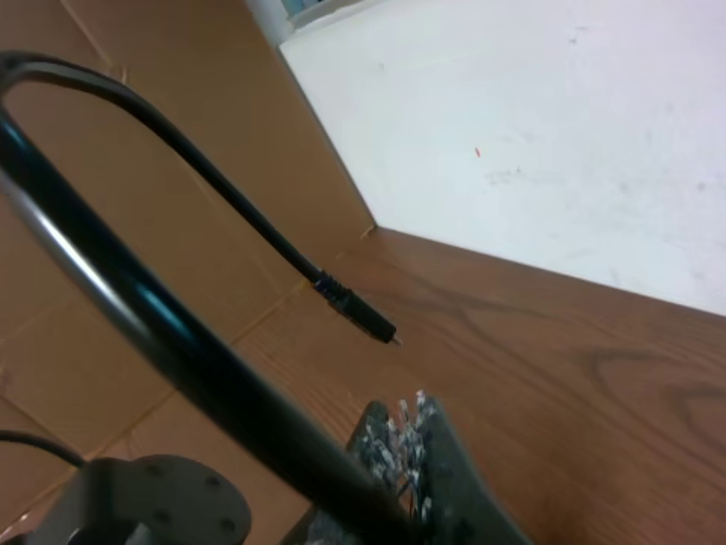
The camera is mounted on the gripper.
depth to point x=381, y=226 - 36 inches
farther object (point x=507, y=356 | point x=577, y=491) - Point x=507, y=356
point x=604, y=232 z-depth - 19 inches
